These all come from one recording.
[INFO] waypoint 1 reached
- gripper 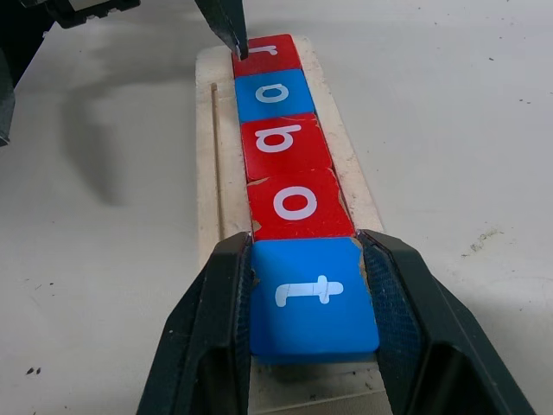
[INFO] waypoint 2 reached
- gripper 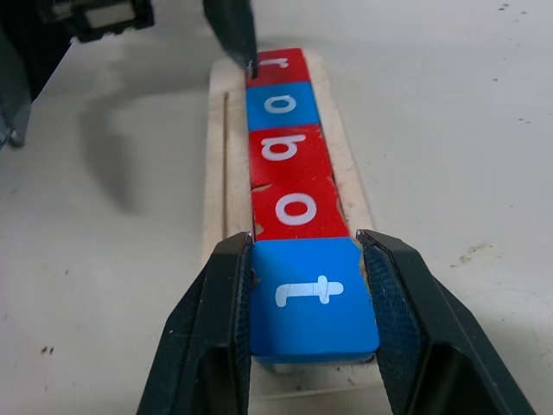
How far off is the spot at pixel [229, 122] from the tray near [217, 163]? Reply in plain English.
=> The straight-line distance between the tray near [217, 163] and the spot at pixel [229, 122] is 1.0 inches.
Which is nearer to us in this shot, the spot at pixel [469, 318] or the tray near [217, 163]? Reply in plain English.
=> Between the spot at pixel [469, 318] and the tray near [217, 163], the one closer to the camera is the spot at pixel [469, 318].
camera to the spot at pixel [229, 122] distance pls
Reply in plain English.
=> The range from the camera to the spot at pixel [229, 122] is 6.2 inches.
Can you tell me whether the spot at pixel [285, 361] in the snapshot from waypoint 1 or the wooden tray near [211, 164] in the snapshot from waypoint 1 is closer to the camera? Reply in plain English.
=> Of the spot at pixel [285, 361] in the snapshot from waypoint 1 and the wooden tray near [211, 164] in the snapshot from waypoint 1, the camera is closer to the spot at pixel [285, 361] in the snapshot from waypoint 1.
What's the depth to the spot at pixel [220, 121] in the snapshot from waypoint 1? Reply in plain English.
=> The spot at pixel [220, 121] in the snapshot from waypoint 1 is at a depth of 5.6 inches.
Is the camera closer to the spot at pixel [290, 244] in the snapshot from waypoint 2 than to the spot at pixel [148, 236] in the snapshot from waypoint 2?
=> yes
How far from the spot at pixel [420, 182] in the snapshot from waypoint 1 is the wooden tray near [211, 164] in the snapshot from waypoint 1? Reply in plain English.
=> The actual distance between the wooden tray near [211, 164] in the snapshot from waypoint 1 and the spot at pixel [420, 182] in the snapshot from waypoint 1 is close to 3.2 inches.
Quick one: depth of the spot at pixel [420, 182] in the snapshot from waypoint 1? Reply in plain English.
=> The spot at pixel [420, 182] in the snapshot from waypoint 1 has a depth from the camera of 5.3 inches.
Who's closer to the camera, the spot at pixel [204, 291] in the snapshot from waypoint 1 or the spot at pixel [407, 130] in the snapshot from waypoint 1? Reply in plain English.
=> The spot at pixel [204, 291] in the snapshot from waypoint 1 and the spot at pixel [407, 130] in the snapshot from waypoint 1 differ in depth, and the closer of them is the spot at pixel [204, 291] in the snapshot from waypoint 1.
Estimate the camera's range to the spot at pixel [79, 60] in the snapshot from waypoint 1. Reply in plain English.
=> The spot at pixel [79, 60] in the snapshot from waypoint 1 lies at roughly 7.7 inches from the camera.
